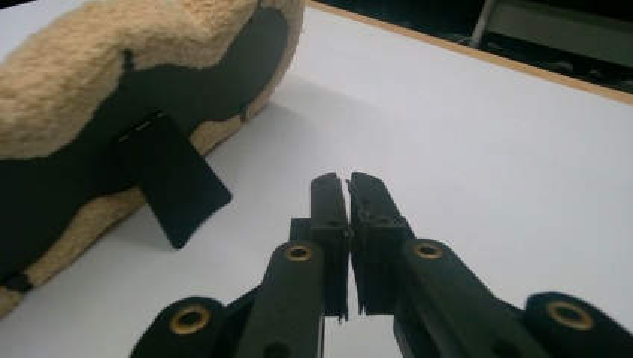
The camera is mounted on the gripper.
(1) I'd like the distance from the camera to the fold-out stand at 175,185.
Solution: Roughly 20.8 centimeters.
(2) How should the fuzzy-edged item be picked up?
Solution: Gently, by its soft edge
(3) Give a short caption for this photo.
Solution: Black gripper beside a fuzzy tan-edged object
(4) Please tell me the depth of the spot at pixel 39,342 as seen from the camera.
Solution: It's roughly 16.2 centimeters from the lens.
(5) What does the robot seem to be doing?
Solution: Approaching an object on a white table
(6) I'm wondering how far the spot at pixel 596,245 is from the fold-out stand at 175,185.
Solution: ~28.5 centimeters
